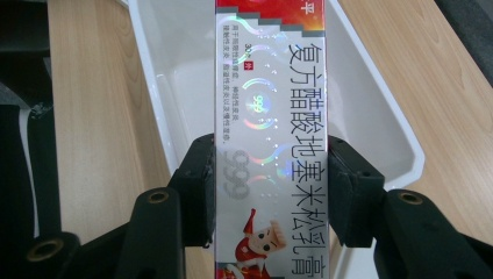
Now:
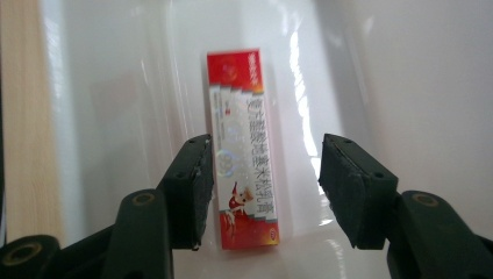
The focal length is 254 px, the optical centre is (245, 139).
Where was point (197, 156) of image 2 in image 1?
on the gripper
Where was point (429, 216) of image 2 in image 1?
on the gripper
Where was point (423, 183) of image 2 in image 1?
hidden
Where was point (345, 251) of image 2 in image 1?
hidden
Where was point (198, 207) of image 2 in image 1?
on the gripper
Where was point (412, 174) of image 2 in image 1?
hidden
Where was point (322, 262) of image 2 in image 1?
hidden
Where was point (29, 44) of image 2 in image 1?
[75, 106]
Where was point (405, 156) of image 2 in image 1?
hidden
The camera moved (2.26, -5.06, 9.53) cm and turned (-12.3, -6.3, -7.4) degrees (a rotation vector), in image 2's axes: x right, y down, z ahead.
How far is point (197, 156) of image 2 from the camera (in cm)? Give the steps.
In image 1: it moves with the camera, so can't triangulate
Depth ≈ 8.5 cm
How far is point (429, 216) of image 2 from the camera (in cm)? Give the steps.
In image 1: it moves with the camera, so can't triangulate
Depth ≈ 6.0 cm
